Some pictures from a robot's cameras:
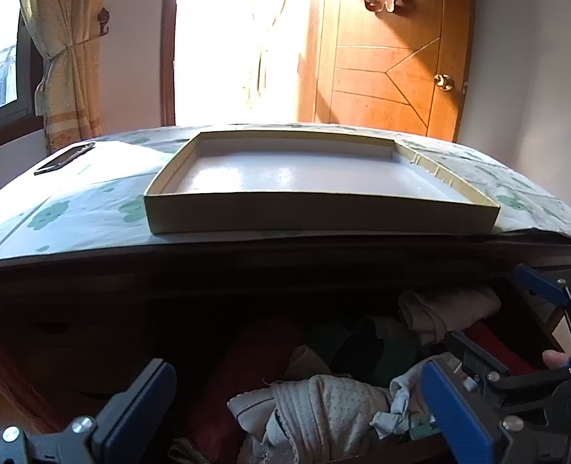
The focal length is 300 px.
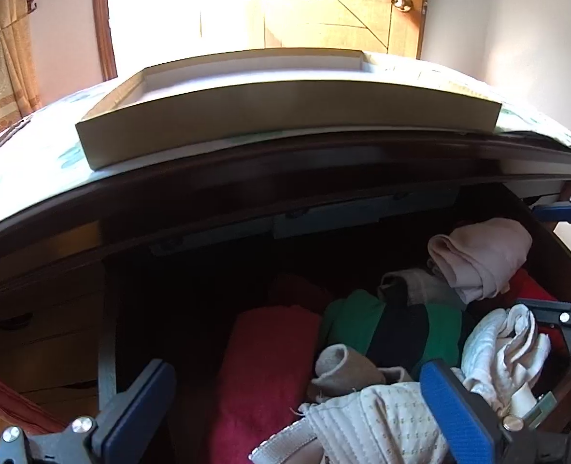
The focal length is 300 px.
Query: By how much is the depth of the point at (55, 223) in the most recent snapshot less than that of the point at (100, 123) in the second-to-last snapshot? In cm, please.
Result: 74.7 cm
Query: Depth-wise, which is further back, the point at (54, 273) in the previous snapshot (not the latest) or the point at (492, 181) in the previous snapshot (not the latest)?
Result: the point at (492, 181) in the previous snapshot (not the latest)
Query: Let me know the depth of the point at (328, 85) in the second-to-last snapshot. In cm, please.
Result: approximately 121.0 cm
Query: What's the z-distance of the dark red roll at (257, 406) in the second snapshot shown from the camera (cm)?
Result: approximately 10.3 cm
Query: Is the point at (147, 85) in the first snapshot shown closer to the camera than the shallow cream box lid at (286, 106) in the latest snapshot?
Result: no
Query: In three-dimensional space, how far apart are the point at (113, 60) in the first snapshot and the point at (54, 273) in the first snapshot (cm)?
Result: approximately 100.8 cm
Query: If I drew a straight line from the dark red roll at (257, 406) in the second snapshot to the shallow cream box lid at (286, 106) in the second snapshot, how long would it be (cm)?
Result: approximately 13.1 cm
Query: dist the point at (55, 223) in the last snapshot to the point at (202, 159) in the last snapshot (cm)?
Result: approximately 8.0 cm
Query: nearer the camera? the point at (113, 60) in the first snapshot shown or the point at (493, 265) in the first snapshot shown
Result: the point at (493, 265) in the first snapshot shown
